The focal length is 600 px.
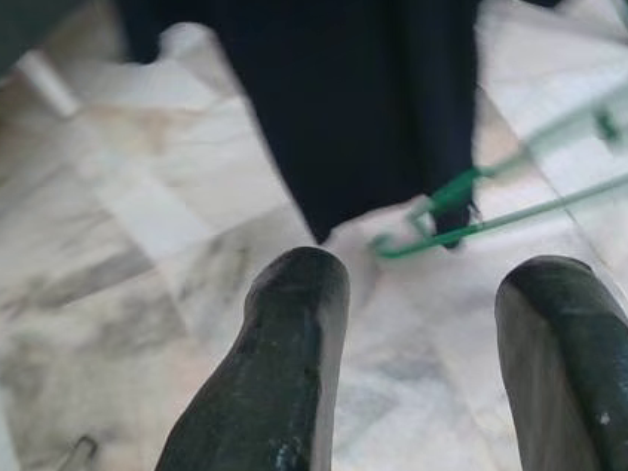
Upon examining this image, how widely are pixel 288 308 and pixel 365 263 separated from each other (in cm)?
87.2

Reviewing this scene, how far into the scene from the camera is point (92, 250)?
1113 mm

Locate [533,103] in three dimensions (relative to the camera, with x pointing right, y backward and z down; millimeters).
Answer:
(386, -1020, -232)

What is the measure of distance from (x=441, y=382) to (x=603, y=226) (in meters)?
0.346

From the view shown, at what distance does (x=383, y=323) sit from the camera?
0.889 meters

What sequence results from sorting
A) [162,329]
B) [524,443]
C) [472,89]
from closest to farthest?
[524,443]
[472,89]
[162,329]

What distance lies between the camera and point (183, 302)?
1004 mm

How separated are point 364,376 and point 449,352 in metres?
0.127

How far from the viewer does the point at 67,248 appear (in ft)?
3.713

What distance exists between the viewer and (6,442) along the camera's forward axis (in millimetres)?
964

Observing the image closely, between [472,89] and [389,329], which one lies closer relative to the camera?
[472,89]

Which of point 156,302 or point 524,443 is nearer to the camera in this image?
point 524,443

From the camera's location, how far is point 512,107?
3.371 ft

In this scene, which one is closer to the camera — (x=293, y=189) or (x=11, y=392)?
(x=293, y=189)

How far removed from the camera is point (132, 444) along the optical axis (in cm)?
90.1

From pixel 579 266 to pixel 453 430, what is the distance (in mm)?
754

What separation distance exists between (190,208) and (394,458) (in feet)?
1.870

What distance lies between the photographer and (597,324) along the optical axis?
0.070 metres

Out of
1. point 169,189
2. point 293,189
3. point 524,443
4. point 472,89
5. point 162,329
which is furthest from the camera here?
point 169,189

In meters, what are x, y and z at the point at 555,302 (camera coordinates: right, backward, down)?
(0.033, -0.079, 0.009)

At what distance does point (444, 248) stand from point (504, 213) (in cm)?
11.3

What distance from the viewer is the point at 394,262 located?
36.70 inches

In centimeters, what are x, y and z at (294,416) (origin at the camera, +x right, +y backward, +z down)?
(-0.2, -6.0, 1.8)
